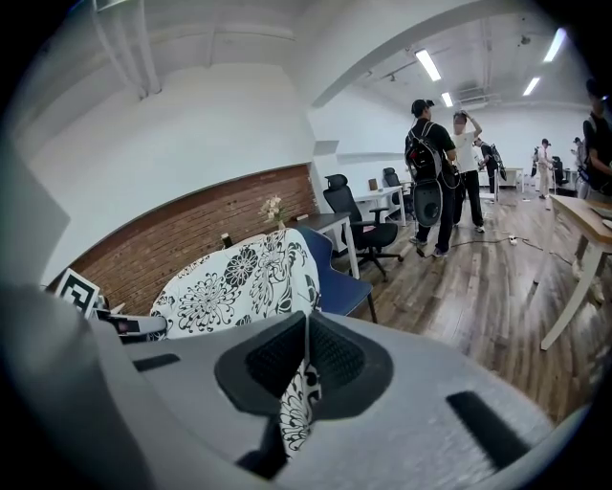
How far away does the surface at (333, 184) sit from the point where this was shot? About 152 cm
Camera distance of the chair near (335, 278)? About 101 cm
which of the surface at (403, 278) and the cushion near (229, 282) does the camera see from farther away The surface at (403, 278)
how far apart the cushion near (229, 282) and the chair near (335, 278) About 84 cm
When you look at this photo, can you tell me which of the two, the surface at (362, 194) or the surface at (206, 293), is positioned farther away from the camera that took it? The surface at (362, 194)
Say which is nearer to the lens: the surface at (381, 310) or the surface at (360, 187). The surface at (381, 310)
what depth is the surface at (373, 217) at About 271 cm
